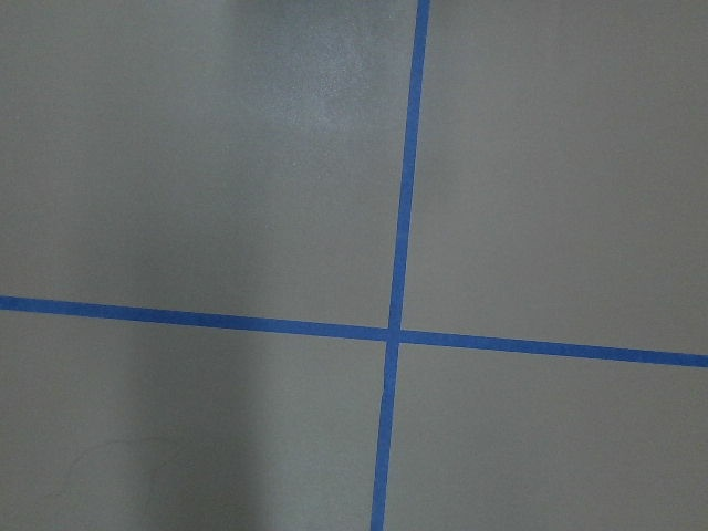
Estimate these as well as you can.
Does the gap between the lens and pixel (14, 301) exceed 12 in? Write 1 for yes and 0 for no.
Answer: 1
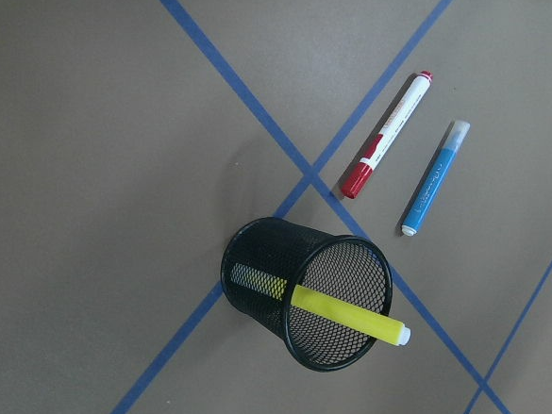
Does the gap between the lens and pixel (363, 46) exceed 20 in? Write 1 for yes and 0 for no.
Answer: 0
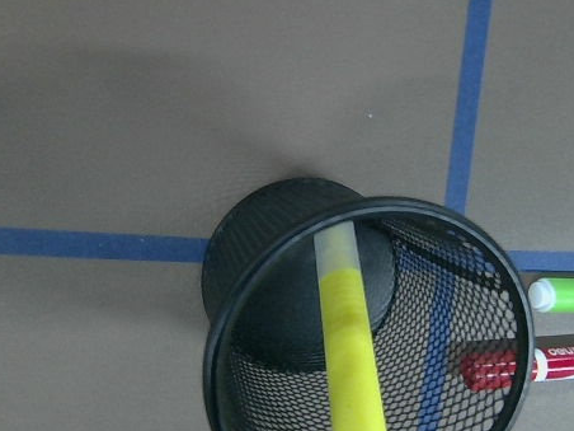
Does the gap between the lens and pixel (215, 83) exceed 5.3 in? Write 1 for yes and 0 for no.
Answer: 1
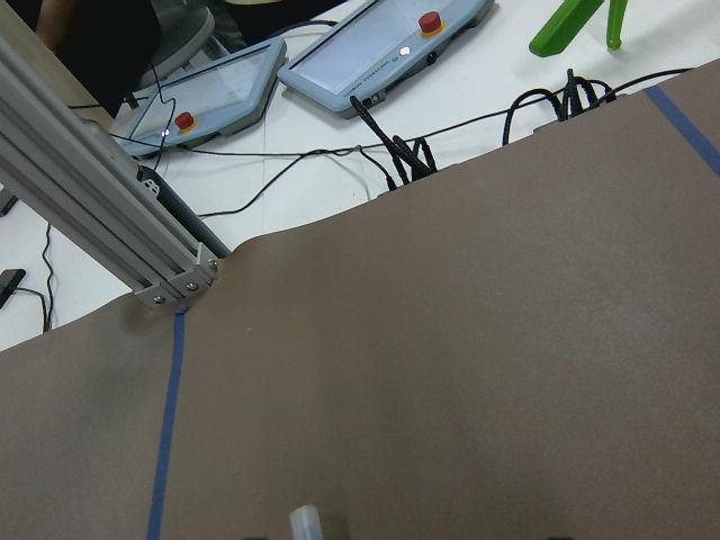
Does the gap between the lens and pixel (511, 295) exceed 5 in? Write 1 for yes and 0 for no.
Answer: 1
